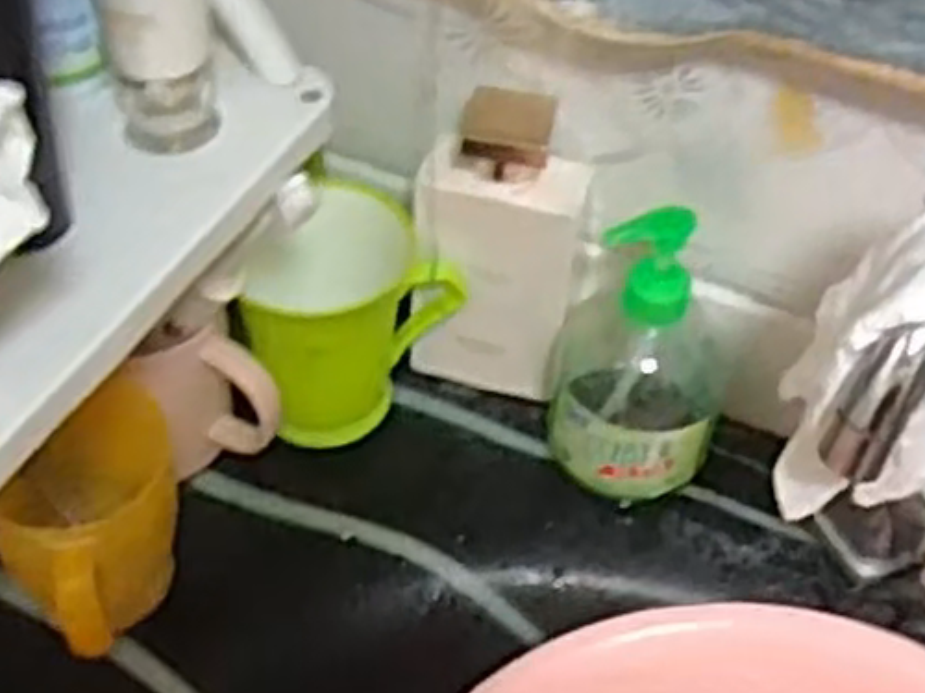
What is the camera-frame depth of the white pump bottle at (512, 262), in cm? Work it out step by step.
Edges: (520, 90), (473, 389)
Actual size parallel to the image plane ≈ 15.7 cm
Apparent size = √((520 − 473)² + (389 − 90)²) = 303 px
Focal length ≈ 1340 px
Distance = focal length × actual size / apparent size = 1340 × 15.7 / 303 = 69.4 cm
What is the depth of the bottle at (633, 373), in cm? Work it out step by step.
Edges: (637, 216), (637, 504)
Actual size parallel to the image plane ≈ 14.3 cm
Apparent size = 504 − 216 = 288 px
Distance = focal length × actual size / apparent size = 1340 × 14.3 / 288 = 66.5 cm
